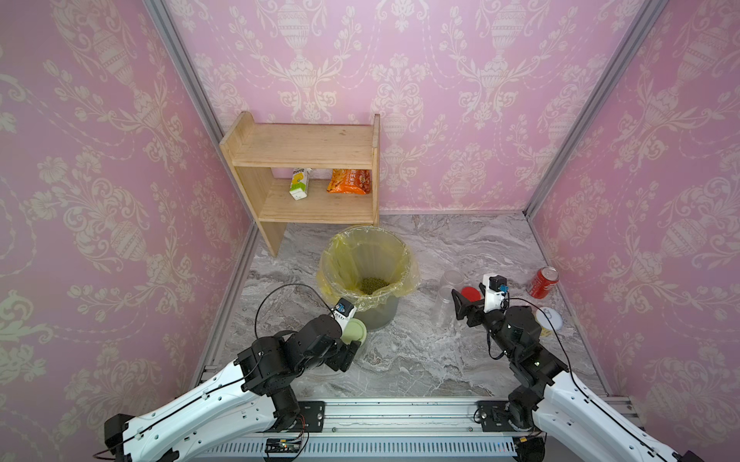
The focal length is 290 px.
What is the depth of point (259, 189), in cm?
93.3
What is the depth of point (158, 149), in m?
0.731
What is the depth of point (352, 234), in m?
0.814
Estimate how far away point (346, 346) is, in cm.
61.6
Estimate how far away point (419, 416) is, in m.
0.771
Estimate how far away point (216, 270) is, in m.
0.991
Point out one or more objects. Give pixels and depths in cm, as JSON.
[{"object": "wooden two-tier shelf", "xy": [289, 173], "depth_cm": 99.0}, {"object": "orange snack bag", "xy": [343, 181], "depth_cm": 96.6}, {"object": "pile of green mung beans", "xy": [367, 284], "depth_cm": 98.5}, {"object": "red soda can", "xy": [545, 278], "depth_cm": 90.0}, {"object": "green white carton box", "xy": [298, 189], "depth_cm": 94.3}]
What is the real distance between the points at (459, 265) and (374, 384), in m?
0.513
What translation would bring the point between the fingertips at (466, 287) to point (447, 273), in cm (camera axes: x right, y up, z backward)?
-2.5, 2.8, -10.8
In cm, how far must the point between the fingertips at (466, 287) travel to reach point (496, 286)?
14.5
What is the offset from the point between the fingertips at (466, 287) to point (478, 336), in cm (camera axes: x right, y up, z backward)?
6.8, -16.8, -9.9
